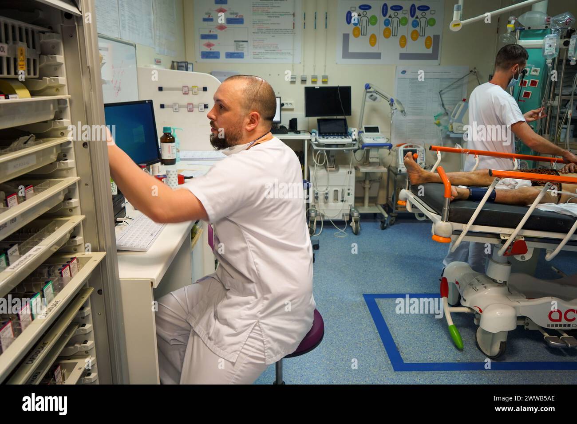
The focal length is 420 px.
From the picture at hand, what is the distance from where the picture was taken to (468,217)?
2.04 m

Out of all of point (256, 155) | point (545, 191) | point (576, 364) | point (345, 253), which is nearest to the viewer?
point (256, 155)

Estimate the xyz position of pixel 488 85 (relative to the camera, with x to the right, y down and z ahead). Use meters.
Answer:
(1.32, -0.84, 2.79)

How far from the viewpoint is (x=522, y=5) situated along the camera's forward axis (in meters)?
2.47

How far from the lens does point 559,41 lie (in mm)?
3354

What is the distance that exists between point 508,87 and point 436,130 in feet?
3.00

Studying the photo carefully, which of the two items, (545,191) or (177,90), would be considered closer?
(545,191)

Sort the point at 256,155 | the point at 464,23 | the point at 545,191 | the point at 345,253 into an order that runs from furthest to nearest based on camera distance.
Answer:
the point at 345,253
the point at 464,23
the point at 545,191
the point at 256,155

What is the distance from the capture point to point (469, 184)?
8.59 feet

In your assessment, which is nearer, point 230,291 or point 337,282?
point 230,291

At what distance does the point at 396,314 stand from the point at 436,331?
271mm

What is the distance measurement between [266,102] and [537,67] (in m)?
3.22

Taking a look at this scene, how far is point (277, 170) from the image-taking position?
4.35 ft

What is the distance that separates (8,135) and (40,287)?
39cm

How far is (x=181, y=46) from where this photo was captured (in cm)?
416

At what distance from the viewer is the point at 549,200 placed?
2.30 meters

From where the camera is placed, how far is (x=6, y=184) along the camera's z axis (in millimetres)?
999

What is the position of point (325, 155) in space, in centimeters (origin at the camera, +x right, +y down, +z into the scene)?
(37, -56, 420)

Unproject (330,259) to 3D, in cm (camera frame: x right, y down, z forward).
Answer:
(35, 39, 348)

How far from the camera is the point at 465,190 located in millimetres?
2152

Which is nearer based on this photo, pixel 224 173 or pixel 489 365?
pixel 224 173

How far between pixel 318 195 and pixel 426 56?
1.91 meters

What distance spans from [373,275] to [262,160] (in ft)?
6.96
